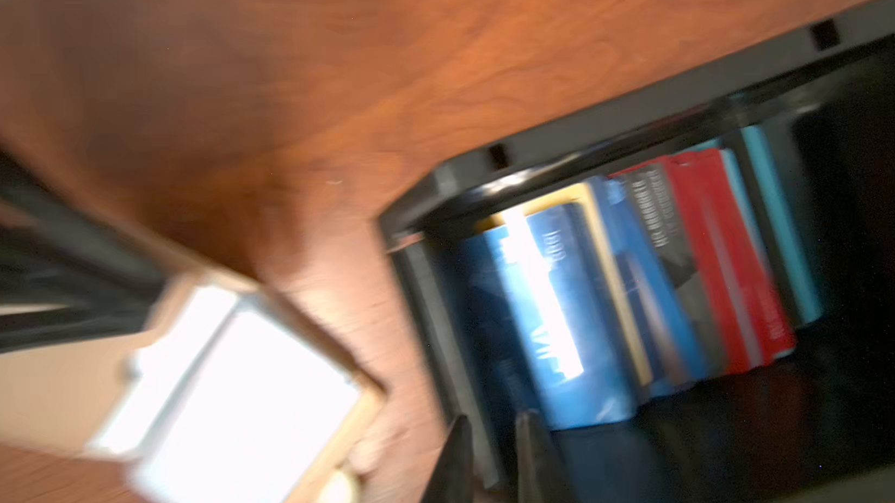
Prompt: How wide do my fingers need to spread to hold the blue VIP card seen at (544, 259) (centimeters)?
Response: ~4.1cm.

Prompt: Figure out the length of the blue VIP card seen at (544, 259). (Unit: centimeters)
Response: ~8.7cm.

